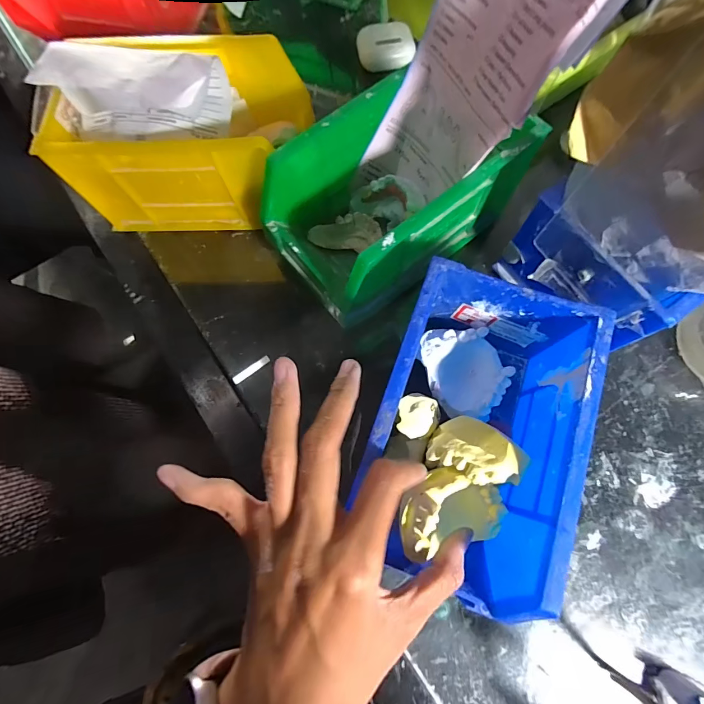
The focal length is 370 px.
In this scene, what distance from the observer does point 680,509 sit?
0.25 metres

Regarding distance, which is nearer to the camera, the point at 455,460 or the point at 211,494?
the point at 211,494

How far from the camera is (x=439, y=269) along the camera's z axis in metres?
0.20

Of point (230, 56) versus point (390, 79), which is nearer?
point (390, 79)

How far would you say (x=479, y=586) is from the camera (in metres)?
0.20

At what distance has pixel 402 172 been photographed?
28.6cm

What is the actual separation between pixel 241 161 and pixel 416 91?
12.9 cm

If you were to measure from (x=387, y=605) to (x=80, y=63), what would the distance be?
350 millimetres

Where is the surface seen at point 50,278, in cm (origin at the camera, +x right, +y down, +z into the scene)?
(-95.0, -23.0, 116.6)

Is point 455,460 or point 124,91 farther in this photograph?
point 124,91

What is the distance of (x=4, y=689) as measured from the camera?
87.6 cm

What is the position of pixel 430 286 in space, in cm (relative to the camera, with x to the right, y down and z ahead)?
(4.3, -3.6, 20.3)

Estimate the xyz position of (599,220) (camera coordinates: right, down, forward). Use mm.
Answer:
(136, -72, 203)

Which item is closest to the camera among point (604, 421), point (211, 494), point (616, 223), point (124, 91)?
point (211, 494)

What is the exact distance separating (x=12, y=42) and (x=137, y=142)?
0.32m

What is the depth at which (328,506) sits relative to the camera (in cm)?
15.9

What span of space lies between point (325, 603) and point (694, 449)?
0.895ft

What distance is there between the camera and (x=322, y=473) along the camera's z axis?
0.521ft

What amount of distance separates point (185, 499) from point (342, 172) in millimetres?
239

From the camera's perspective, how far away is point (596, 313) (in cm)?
19.6

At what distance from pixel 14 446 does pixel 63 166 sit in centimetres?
39.4

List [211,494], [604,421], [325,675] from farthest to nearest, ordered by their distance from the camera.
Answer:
[604,421], [211,494], [325,675]

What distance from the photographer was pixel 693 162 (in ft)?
0.46
